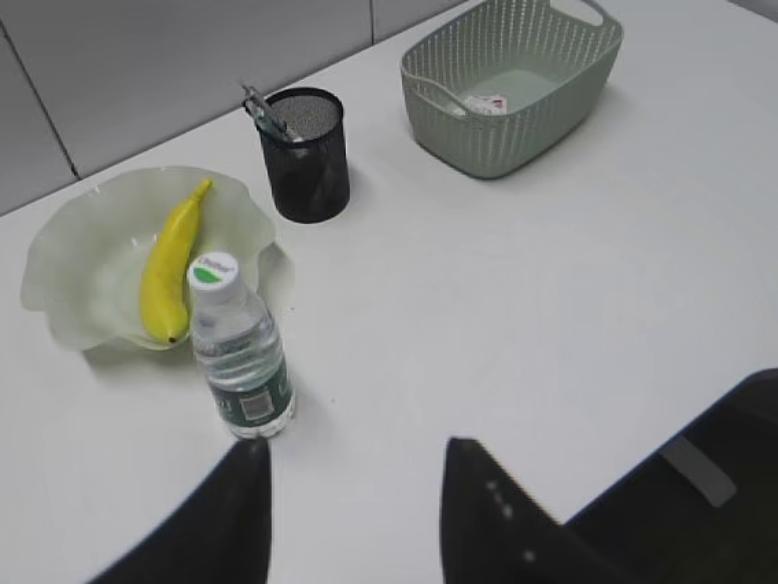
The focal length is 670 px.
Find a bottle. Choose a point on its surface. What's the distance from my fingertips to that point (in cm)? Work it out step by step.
Where the fingertips would meet: at (352, 481), depth ~ 12.0 cm
Bottle: at (240, 349), depth ~ 42.3 cm
Ahead = object depth - fingertip depth = 42.3 - 12.0 = 30.3 cm
Right of the fingertips ~ -6.5 cm
Down from the fingertips ~ -0.3 cm
Straight-line distance = sqrt(ahead**2 + right**2 + down**2) = sqrt(30.3**2 + (-6.5)**2 + (-0.3)**2) = 31.0 cm
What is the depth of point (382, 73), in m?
0.805
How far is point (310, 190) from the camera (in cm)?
62.9
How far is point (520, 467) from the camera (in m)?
0.493
